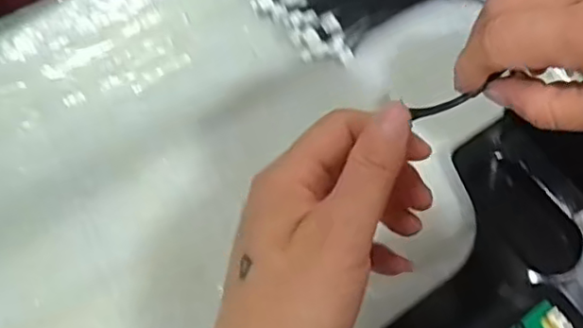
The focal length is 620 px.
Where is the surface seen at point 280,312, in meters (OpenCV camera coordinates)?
(-0.002, 0.048, 0.210)

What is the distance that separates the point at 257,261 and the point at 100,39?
34.9cm

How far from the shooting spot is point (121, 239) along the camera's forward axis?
42.0 centimetres

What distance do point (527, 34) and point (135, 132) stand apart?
1.042ft

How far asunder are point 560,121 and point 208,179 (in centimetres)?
25.4

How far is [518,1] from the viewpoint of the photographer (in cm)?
21.3

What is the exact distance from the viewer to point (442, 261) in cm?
37.0

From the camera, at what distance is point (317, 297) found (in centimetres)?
21.0

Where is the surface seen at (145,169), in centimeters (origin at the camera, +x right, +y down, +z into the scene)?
(-9.2, 0.3, 44.3)

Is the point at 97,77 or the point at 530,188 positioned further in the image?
the point at 97,77

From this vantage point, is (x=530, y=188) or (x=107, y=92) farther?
(x=107, y=92)

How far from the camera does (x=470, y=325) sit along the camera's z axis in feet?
1.113

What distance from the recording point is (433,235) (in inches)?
14.73

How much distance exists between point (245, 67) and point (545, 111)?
0.914 feet

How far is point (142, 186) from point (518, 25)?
0.964 ft

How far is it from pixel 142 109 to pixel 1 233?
0.381 ft

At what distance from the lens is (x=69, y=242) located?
42.5 centimetres

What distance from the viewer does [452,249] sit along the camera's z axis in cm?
37.4

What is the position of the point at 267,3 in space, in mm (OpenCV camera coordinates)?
(-15, -118, 464)

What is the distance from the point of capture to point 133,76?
492 mm
